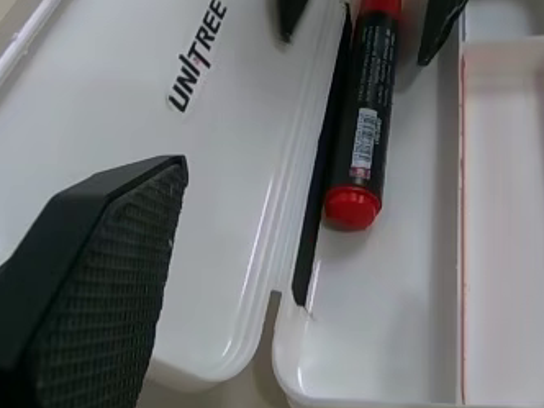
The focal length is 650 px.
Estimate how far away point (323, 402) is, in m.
0.17
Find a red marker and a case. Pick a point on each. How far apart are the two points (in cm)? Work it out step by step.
Red marker: at (359, 158), depth ≈ 22.3 cm
Case: at (454, 321), depth ≈ 18.8 cm
Offset in the image plane ≈ 5.5 cm
Depth offset = 22.3 - 18.8 = 3.5 cm
Total distance = sqrt(offset in the image plane^2 + depth offset^2) = sqrt(5.5^2 + 3.5^2) = 6.5 cm
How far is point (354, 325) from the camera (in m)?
0.19
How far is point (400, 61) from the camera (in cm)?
26.5
